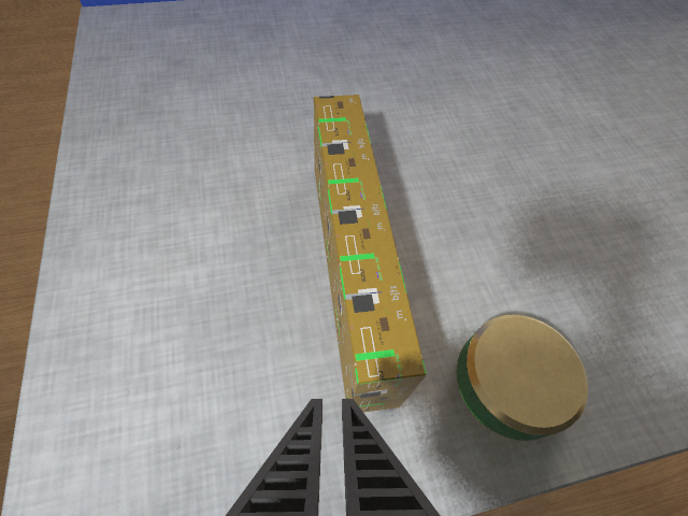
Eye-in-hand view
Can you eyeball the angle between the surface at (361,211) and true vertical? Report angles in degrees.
90

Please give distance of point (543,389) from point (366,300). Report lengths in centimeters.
14

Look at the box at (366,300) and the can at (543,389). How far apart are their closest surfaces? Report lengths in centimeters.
5

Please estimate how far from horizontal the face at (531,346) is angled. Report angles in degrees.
0

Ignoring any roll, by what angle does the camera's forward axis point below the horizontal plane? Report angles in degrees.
59

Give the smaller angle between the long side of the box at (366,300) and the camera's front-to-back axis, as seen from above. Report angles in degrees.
13

